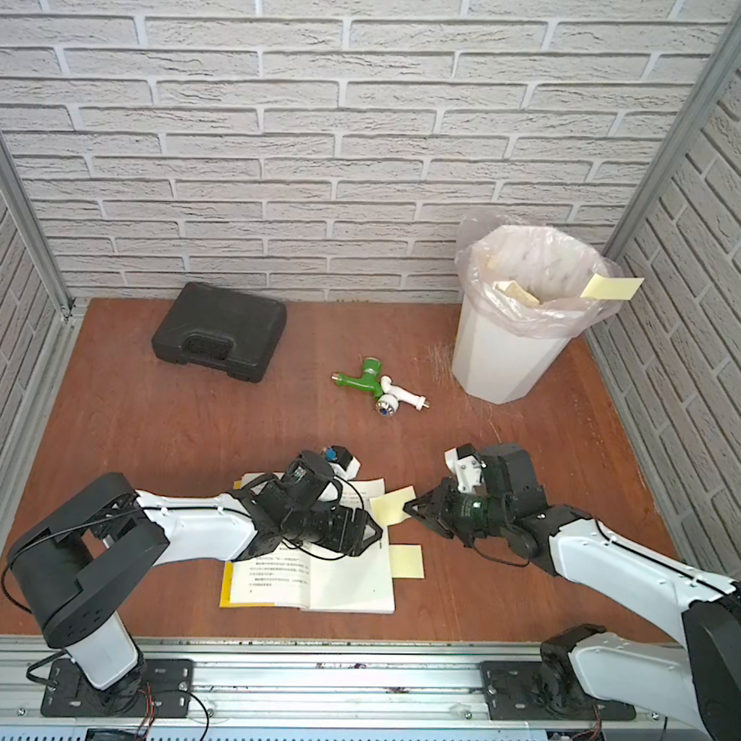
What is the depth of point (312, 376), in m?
1.111
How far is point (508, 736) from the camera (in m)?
0.724
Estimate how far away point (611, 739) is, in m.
0.724
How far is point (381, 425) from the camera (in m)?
1.032
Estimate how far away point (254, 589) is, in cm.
80.5
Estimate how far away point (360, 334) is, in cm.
118.5
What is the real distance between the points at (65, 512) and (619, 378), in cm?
109.6
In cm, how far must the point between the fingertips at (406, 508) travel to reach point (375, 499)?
5.4
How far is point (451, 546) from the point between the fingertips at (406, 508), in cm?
10.2
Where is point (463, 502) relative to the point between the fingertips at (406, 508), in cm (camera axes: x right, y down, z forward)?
6.3, -3.6, -9.5
